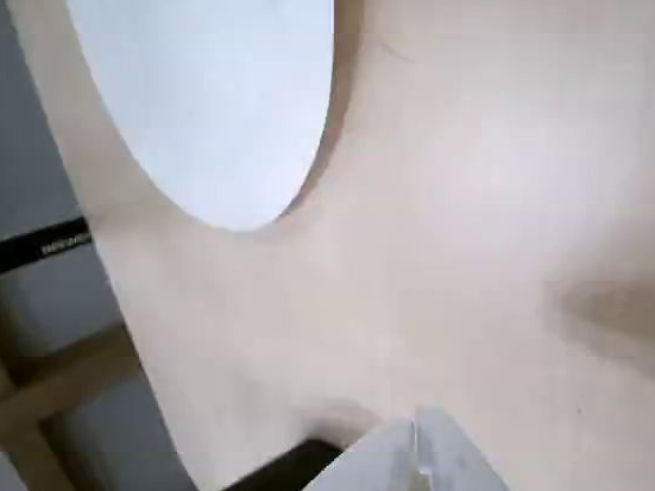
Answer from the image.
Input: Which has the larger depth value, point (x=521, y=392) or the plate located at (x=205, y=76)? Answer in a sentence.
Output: I'd go with the plate located at (x=205, y=76).
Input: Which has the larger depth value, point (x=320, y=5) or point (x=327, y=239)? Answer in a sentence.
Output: I'd go with point (x=327, y=239).
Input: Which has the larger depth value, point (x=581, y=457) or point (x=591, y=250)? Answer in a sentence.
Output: I'd go with point (x=581, y=457).
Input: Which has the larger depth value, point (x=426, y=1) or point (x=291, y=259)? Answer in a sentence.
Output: I'd go with point (x=291, y=259).
